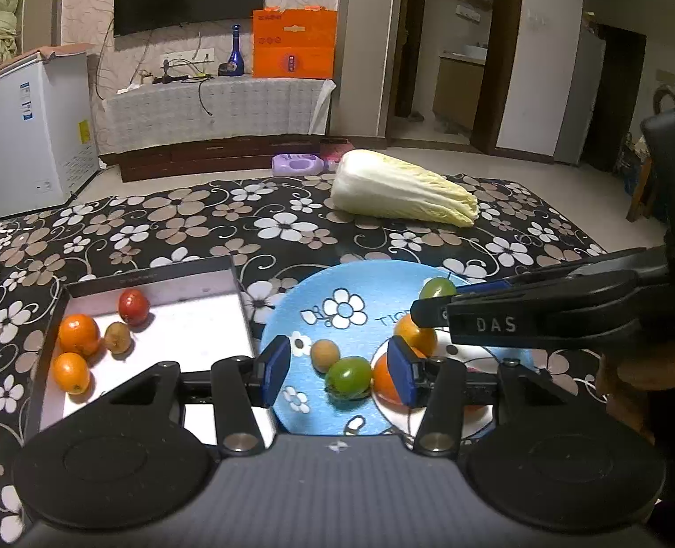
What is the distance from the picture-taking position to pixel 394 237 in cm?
41.0

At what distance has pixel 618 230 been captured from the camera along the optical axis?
1690mm

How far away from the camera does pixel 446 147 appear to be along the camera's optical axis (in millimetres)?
2464

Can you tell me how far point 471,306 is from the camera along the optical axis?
0.135 metres

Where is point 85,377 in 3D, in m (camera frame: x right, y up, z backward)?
(-0.194, -0.081, -0.192)

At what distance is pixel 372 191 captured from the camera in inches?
15.78

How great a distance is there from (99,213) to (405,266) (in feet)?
1.502

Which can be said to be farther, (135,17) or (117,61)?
(117,61)

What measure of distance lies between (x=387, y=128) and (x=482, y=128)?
3.156 ft

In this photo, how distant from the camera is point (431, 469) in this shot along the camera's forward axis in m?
0.052

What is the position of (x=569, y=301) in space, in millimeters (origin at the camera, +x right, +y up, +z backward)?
(81, -10, -95)

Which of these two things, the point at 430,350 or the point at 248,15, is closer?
the point at 430,350

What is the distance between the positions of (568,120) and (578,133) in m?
0.255

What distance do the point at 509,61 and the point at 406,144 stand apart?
1.125 metres

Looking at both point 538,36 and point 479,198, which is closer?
point 479,198

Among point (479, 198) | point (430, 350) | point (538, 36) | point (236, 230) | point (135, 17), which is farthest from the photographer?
point (538, 36)

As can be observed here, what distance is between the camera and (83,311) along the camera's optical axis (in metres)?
0.247

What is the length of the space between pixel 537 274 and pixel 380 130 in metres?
2.186

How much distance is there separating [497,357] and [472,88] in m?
3.135

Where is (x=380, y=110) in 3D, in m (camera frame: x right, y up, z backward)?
(0.286, 1.094, -2.026)

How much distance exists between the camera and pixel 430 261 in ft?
1.238

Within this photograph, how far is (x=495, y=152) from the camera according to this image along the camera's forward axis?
8.028ft

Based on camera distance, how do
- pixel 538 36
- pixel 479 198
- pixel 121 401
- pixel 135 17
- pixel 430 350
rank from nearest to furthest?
pixel 121 401 → pixel 430 350 → pixel 479 198 → pixel 135 17 → pixel 538 36
